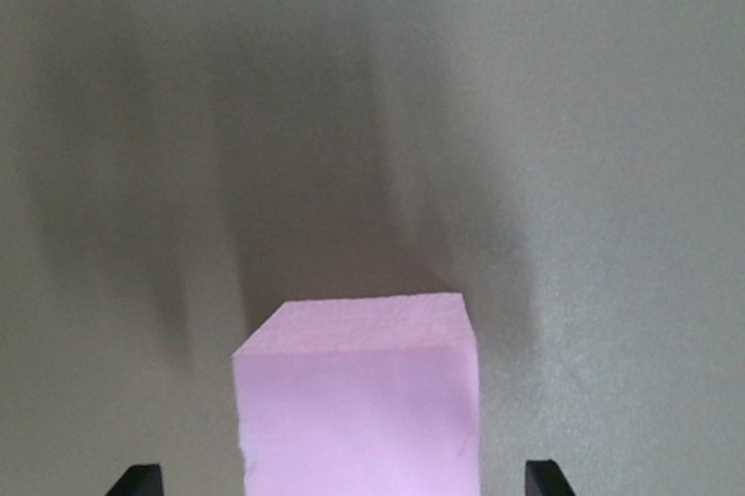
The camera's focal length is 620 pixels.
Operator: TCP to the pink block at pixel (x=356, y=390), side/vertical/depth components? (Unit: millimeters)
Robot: Right 4 mm / up 28 mm / back 17 mm
